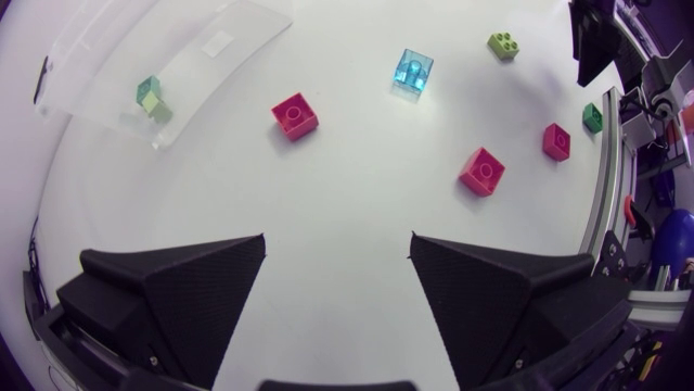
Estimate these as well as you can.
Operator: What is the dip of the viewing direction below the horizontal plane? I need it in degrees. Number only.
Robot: 81
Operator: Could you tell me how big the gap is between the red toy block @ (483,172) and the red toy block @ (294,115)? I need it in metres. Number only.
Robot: 0.136
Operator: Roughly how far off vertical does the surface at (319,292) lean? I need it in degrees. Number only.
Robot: 90
